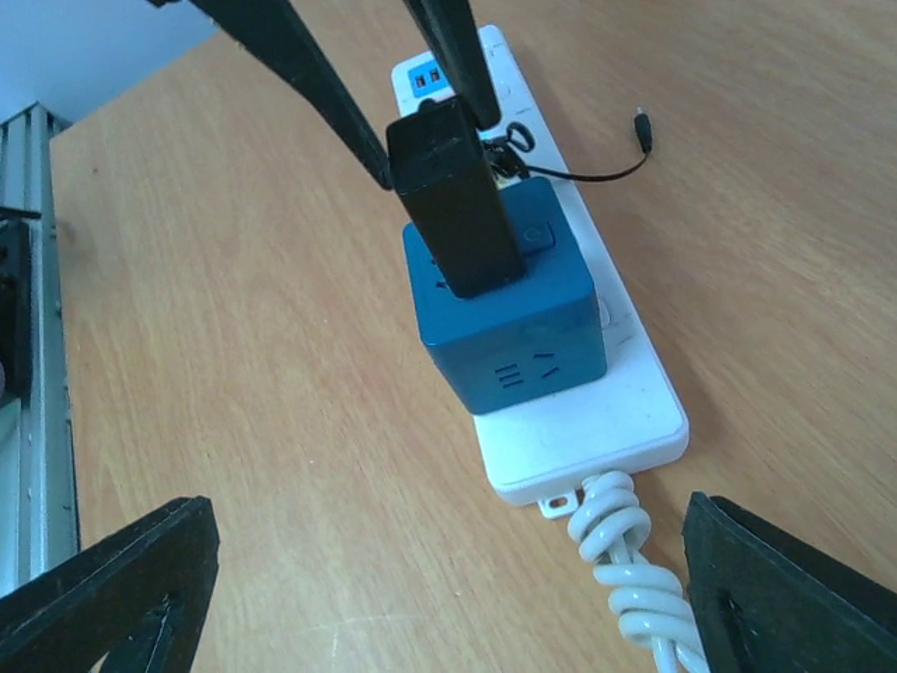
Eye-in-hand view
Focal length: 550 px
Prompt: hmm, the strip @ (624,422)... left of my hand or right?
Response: Right

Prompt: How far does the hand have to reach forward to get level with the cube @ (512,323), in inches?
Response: About 3.5 inches

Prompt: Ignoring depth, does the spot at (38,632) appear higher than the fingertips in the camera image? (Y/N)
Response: N

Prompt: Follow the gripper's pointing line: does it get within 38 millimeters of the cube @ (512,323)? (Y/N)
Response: Y

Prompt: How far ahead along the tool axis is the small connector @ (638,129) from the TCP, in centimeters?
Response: About 26.2 centimeters

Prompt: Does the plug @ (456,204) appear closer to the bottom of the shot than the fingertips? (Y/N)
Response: N

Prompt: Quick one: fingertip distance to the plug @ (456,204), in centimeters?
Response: About 8.9 centimeters

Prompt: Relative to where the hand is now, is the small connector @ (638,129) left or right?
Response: Right

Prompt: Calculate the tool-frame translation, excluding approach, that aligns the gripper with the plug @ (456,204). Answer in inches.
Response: 0.1 inches right; 1.5 inches up

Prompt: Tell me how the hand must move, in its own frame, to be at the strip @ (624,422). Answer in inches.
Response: 2.6 inches right; 1.9 inches down; 4.0 inches forward

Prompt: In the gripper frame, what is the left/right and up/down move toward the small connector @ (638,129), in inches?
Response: 4.2 inches right; 1.6 inches up

